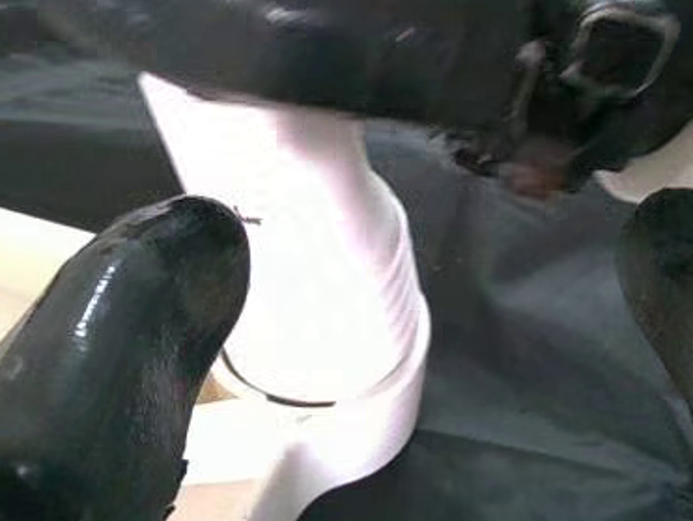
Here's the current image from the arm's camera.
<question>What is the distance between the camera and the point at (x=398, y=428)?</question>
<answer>8.4 in.</answer>
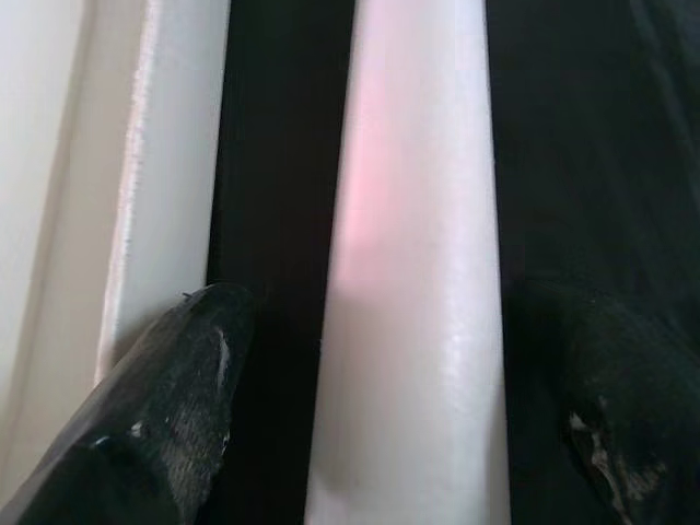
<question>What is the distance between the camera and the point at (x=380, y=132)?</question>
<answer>3.6 in.</answer>
